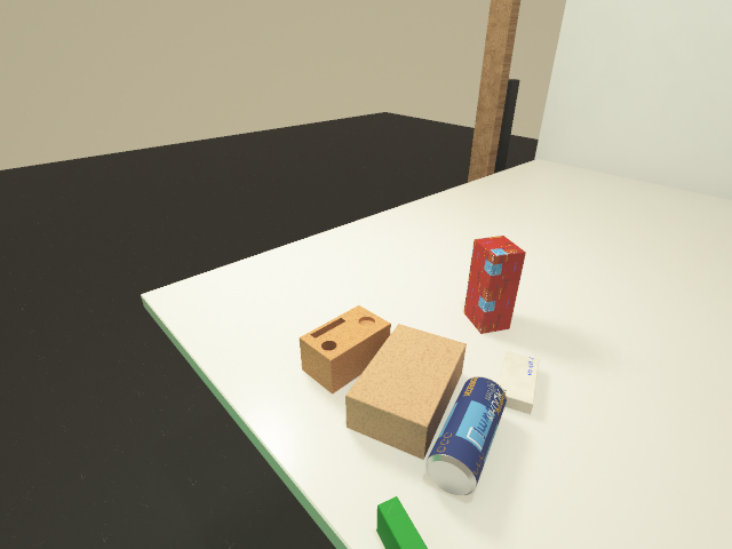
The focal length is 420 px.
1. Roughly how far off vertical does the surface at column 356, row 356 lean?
0 deg
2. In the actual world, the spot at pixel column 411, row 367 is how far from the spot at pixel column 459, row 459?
13.3 cm
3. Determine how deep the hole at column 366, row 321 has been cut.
0.7 cm
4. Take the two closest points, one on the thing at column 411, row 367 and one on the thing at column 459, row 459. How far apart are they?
0.9 cm
